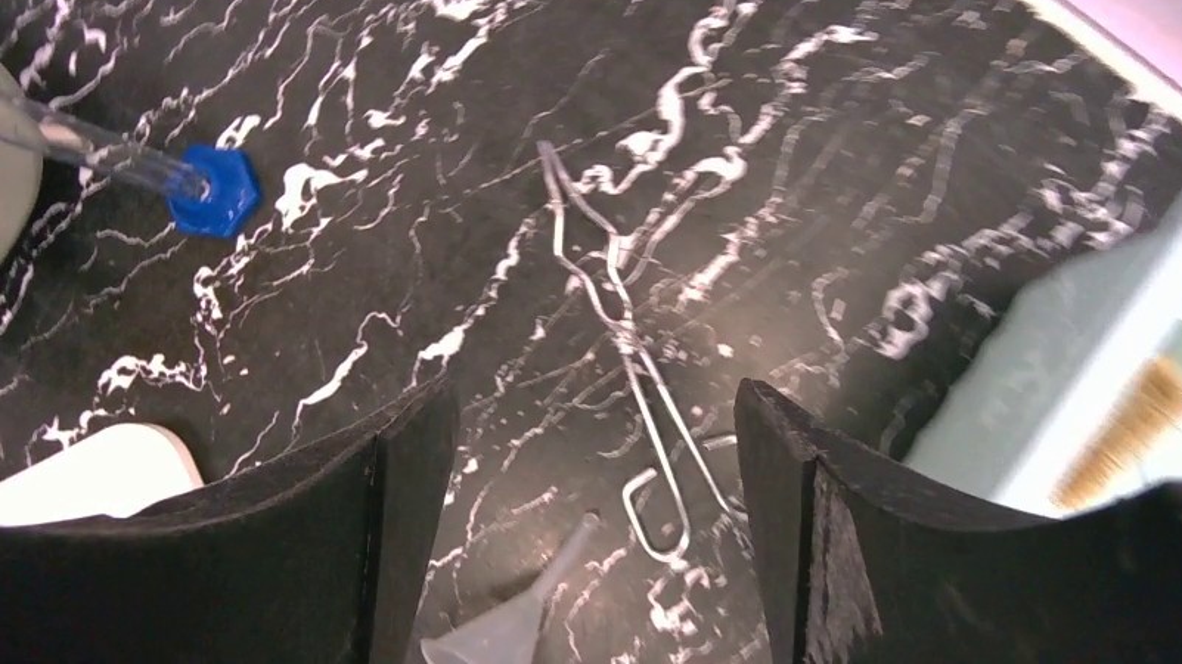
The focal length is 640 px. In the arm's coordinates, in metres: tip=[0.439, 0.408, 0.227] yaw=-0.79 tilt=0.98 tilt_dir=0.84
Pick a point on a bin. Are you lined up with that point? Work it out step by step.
Bin: at (1064, 382)
Spot straight below the gripper: (638, 387)
Offset right in the image ≈ 0.147 m
Offset up in the image ≈ 0.001 m
Image right, in the arm's axes = (cos(yaw), sin(yaw)) = (cos(-0.79), sin(-0.79)) = (0.704, -0.710)
Image up, in the arm's axes = (-sin(yaw), cos(yaw)) = (0.710, 0.704)
Move = offset right × image right + offset up × image up = 0.147 × (0.704, -0.710) + 0.001 × (0.710, 0.704) = (0.104, -0.104) m
New position = tip + move = (0.439, 0.408) + (0.104, -0.104) = (0.543, 0.304) m
Distance to move = √(0.104² + (-0.104)²) = 0.147 m
Lined up (within 0.02 m)? 0.147 ≥ 0.02, so no
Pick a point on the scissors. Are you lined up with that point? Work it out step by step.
Scissors: at (629, 340)
Spot straight below the gripper: (638, 387)
Offset right in the image ≈ -0.005 m
Offset up in the image ≈ 0.026 m
Image right, in the arm's axes = (cos(yaw), sin(yaw)) = (cos(-0.79), sin(-0.79)) = (0.704, -0.710)
Image up, in the arm's axes = (-sin(yaw), cos(yaw)) = (0.710, 0.704)
Move = offset right × image right + offset up × image up = -0.005 × (0.704, -0.710) + 0.026 × (0.710, 0.704) = (0.015, 0.022) m
New position = tip + move = (0.439, 0.408) + (0.015, 0.022) = (0.454, 0.430) m
Distance to move = √(0.015² + 0.022²) = 0.027 m
Lined up (within 0.02 m)? 0.027 ≥ 0.02, so no
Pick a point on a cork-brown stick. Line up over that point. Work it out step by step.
Cork-brown stick: at (1129, 428)
Spot straight below the gripper: (638, 387)
Offset right in the image ≈ 0.248 m
Offset up in the image ≈ -0.023 m
Image right, in the arm's axes = (cos(yaw), sin(yaw)) = (cos(-0.79), sin(-0.79)) = (0.704, -0.710)
Image up, in the arm's axes = (-sin(yaw), cos(yaw)) = (0.710, 0.704)
Move = offset right × image right + offset up × image up = 0.248 × (0.704, -0.710) + (-0.023) × (0.710, 0.704) = (0.158, -0.192) m
New position = tip + move = (0.439, 0.408) + (0.158, -0.192) = (0.597, 0.216) m
Distance to move = √(0.158² + (-0.192)²) = 0.249 m
Lined up before the move (within 0.02 m)? 0.249 ≥ 0.02, so no
